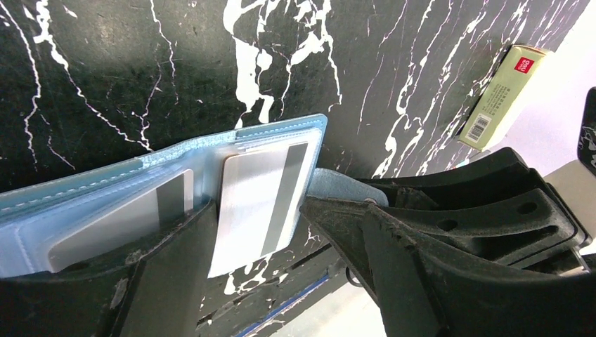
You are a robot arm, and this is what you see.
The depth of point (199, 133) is 12.4 cm.
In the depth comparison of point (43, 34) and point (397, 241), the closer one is point (43, 34).
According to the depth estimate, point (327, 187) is 19.6 cm from the camera.
